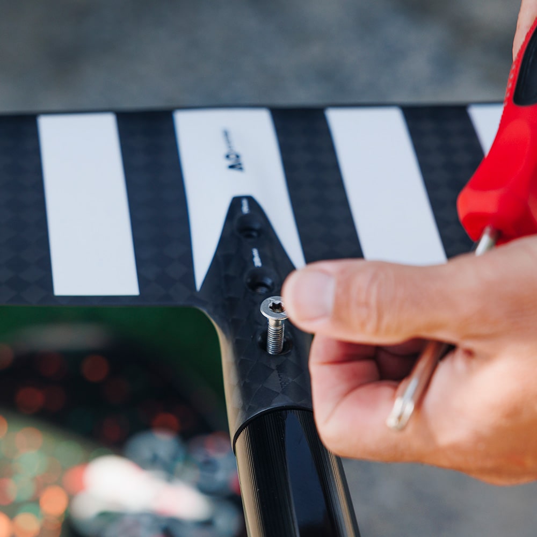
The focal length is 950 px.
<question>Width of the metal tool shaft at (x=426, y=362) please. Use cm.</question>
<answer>0.6 cm.</answer>
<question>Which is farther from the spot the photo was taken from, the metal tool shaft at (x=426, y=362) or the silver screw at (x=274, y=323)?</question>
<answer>The silver screw.</answer>
